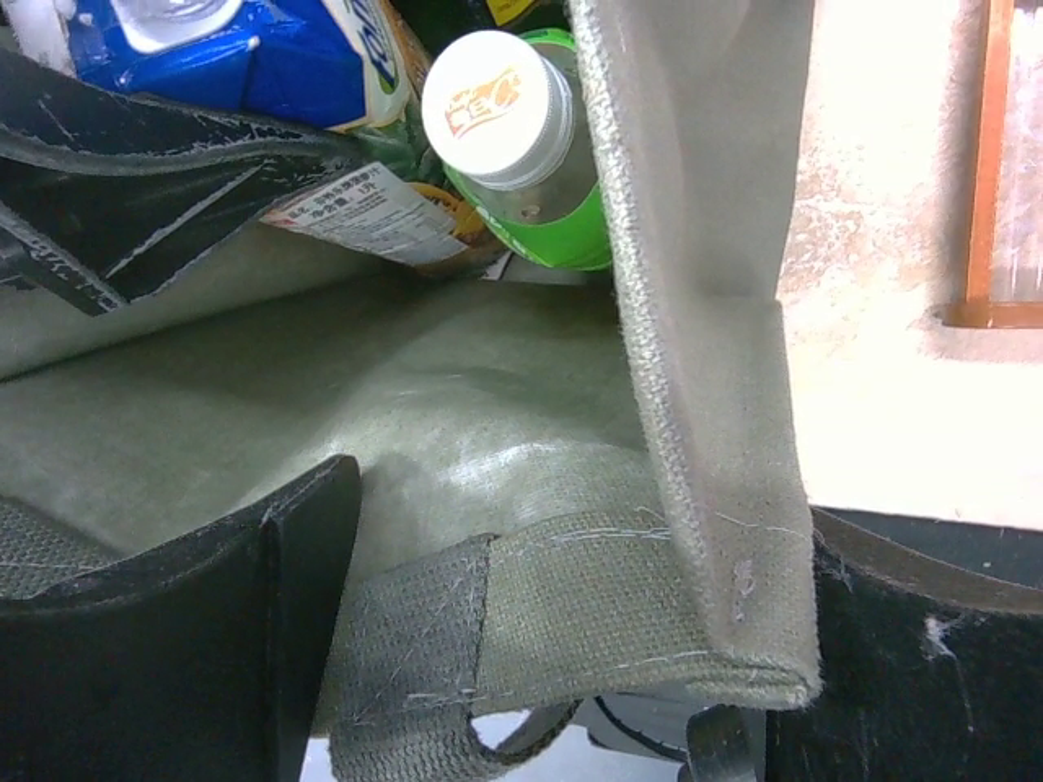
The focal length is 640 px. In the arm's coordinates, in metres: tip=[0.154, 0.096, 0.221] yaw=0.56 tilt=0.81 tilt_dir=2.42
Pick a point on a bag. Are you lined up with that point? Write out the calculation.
Bag: at (571, 541)
Going straight down, the gripper lands at: (527, 467)
Gap right in the picture ≈ 0.021 m
Gap up in the picture ≈ 0.000 m
Picture right, in the arm's axes = (cos(yaw), sin(yaw)) = (cos(0.56), sin(0.56)) = (0.847, 0.531)
Picture up, in the arm's axes = (-sin(yaw), cos(yaw)) = (-0.531, 0.847)
Move = gap right · picture right + gap up · picture up = 0.021 · (0.847, 0.531) + 0.000 · (-0.531, 0.847) = (0.018, 0.011) m
Target = tip + move = (0.154, 0.096) + (0.018, 0.011) = (0.172, 0.107) m
Distance to move = √(0.018² + 0.011²) = 0.021 m
Lined up (within 0.02 m)? 0.021 ≥ 0.02, so no
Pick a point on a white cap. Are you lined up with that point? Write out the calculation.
White cap: at (497, 101)
Going straight down, the gripper lands at: (527, 467)
Gap right in the picture ≈ -0.004 m
Gap up in the picture ≈ 0.079 m
Picture right, in the arm's axes = (cos(yaw), sin(yaw)) = (cos(0.56), sin(0.56)) = (0.847, 0.531)
Picture up, in the arm's axes = (-sin(yaw), cos(yaw)) = (-0.531, 0.847)
Move = gap right · picture right + gap up · picture up = -0.004 · (0.847, 0.531) + 0.079 · (-0.531, 0.847) = (-0.045, 0.065) m
Target = tip + move = (0.154, 0.096) + (-0.045, 0.065) = (0.109, 0.161) m
Distance to move = √((-0.045)² + 0.065²) = 0.079 m
Lined up (within 0.02 m)? 0.079 ≥ 0.02, so no
